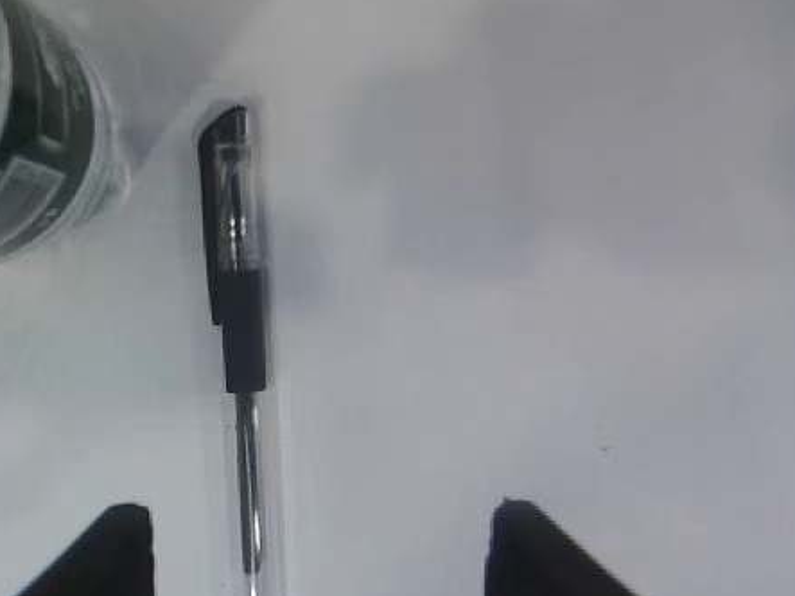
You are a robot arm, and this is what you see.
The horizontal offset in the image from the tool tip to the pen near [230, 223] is 21 millimetres to the left.
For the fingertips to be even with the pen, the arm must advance 108 millimetres.
